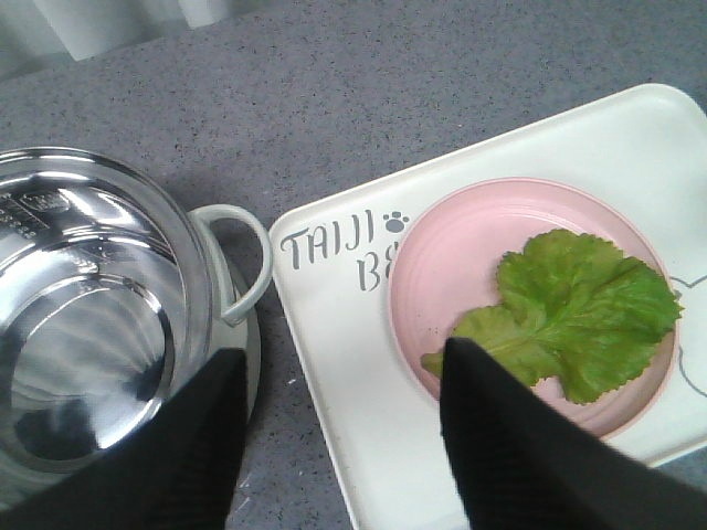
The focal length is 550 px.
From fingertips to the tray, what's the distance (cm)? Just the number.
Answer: 41.8
